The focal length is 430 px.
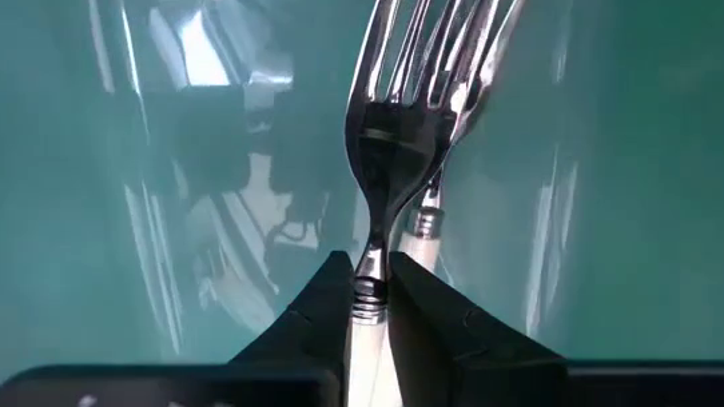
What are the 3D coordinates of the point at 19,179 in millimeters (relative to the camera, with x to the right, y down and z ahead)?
(-110, -8, 133)

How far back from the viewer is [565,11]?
0.433ft

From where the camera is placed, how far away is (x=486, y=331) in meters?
0.069

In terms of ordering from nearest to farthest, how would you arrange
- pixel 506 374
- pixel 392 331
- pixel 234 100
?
pixel 506 374
pixel 392 331
pixel 234 100

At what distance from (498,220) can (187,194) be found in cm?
10.5

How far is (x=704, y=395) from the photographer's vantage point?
37 millimetres

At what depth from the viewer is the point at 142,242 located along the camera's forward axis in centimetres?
14.3

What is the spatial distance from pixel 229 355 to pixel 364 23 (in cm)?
12.6

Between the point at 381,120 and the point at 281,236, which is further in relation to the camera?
the point at 281,236

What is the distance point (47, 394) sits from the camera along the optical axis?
32 mm

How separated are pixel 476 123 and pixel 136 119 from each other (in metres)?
0.104

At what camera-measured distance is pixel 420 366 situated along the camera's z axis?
8.1cm

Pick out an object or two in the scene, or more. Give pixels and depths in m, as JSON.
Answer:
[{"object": "white-handled fork", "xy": [412, 72], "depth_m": 0.111}]

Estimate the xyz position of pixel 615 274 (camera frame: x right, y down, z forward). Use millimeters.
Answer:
(81, 23, 144)

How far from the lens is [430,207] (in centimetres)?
14.2

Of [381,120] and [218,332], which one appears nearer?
[381,120]

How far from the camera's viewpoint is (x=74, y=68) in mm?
122

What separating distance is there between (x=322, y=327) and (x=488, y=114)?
0.094 metres
